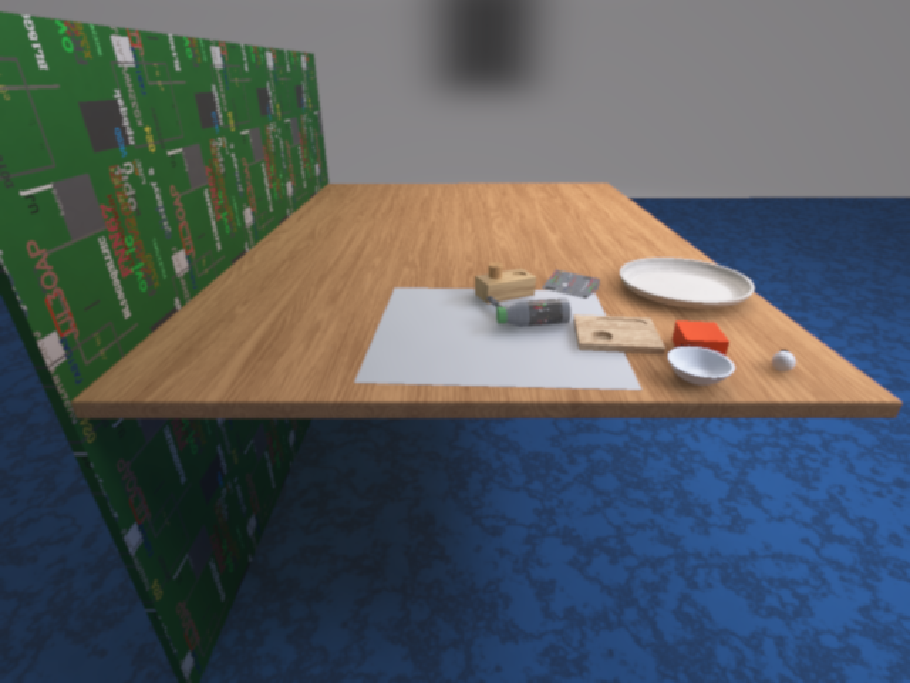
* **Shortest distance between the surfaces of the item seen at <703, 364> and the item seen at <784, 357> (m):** 0.080
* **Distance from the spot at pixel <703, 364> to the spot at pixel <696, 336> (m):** 0.050
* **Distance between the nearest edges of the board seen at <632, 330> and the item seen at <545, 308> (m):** 0.010
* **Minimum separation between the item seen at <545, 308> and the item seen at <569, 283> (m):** 0.112
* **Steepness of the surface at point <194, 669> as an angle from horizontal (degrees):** 90
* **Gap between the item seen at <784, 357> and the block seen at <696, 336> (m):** 0.064
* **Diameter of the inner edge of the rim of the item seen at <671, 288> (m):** 0.254
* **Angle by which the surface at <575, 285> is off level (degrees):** 19
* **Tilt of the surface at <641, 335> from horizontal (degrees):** 0
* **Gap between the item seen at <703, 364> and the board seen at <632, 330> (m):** 0.031
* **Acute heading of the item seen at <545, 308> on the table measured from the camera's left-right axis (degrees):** 9
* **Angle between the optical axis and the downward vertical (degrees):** 62
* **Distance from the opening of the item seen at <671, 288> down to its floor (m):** 0.026
